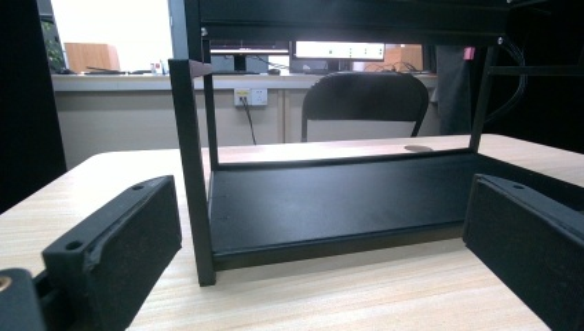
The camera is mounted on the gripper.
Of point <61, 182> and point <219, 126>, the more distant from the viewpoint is point <219, 126>.
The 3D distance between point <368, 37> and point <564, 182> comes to 13.5in.
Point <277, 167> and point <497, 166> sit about 14.2in from each other.
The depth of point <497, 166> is 19.2in.
